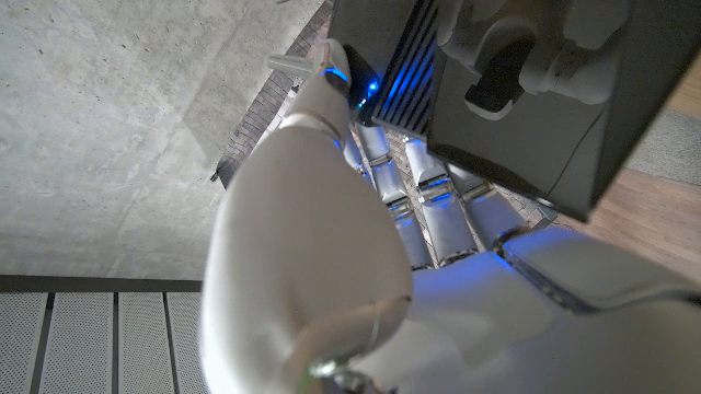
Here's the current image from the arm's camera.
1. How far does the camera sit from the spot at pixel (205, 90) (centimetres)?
96.9 cm
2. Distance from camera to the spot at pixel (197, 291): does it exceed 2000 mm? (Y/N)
N
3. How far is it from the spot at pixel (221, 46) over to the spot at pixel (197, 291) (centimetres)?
125.6 cm
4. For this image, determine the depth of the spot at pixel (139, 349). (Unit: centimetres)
107.8 cm
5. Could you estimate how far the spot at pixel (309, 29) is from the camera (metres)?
0.940 m
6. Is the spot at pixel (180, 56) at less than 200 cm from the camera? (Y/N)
Y
